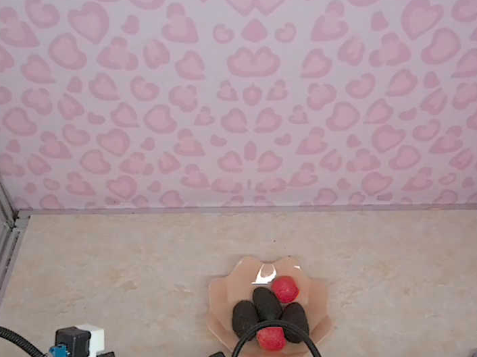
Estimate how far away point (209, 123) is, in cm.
108.8
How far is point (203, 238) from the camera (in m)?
1.180
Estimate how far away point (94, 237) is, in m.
1.199
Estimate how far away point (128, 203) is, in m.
1.257
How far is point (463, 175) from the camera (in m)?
1.203
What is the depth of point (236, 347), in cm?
78.6
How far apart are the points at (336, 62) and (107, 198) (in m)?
0.617
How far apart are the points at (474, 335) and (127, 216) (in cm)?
81.5
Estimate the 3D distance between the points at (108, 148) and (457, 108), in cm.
75.3
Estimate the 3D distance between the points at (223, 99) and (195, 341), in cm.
49.9
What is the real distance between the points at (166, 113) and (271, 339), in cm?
51.9
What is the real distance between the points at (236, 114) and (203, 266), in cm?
33.6
